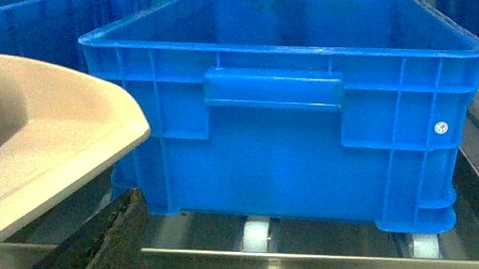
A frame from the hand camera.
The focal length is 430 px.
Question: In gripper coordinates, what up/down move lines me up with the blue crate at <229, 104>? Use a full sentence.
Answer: The up/down offset of the blue crate at <229, 104> from the tool axis, in the gripper's frame, is 3.3 inches down.

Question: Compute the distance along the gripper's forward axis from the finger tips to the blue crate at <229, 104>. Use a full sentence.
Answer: Moving straight along its axis, the tool tip reaches the level of the blue crate at <229, 104> after 7.6 inches.

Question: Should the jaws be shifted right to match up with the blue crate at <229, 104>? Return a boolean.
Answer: false

